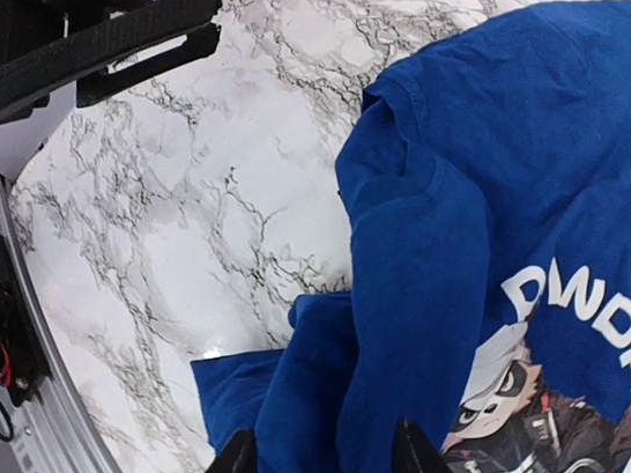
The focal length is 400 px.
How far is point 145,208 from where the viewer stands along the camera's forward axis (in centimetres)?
30.2

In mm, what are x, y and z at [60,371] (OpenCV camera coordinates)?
(-223, 117, 286)

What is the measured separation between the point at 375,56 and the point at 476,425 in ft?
0.845

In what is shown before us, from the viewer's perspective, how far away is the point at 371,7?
0.970 ft

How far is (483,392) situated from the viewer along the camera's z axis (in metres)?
0.178

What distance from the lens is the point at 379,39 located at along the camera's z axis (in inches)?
11.13

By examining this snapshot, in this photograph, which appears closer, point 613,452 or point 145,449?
point 613,452

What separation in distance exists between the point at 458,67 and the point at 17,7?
0.250m

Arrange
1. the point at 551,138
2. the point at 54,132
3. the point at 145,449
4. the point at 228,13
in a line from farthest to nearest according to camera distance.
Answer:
1. the point at 54,132
2. the point at 228,13
3. the point at 145,449
4. the point at 551,138

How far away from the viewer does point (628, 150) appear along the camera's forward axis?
0.193 meters

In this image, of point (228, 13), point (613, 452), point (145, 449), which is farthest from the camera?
point (228, 13)

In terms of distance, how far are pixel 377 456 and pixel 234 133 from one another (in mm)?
252

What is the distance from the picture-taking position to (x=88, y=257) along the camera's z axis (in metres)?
0.309

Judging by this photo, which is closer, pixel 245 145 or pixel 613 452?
pixel 613 452

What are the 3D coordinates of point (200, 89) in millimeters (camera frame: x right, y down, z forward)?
(-100, -129, 324)

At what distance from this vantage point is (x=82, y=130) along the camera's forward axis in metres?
0.367

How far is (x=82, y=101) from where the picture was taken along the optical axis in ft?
0.575

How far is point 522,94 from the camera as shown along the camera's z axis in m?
0.227

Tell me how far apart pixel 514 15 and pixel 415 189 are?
195 millimetres

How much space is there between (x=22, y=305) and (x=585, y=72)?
20.47 inches

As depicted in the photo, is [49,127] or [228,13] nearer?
[228,13]

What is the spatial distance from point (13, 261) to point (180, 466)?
292 millimetres

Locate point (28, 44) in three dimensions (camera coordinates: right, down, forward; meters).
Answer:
(-0.110, -0.074, 0.113)
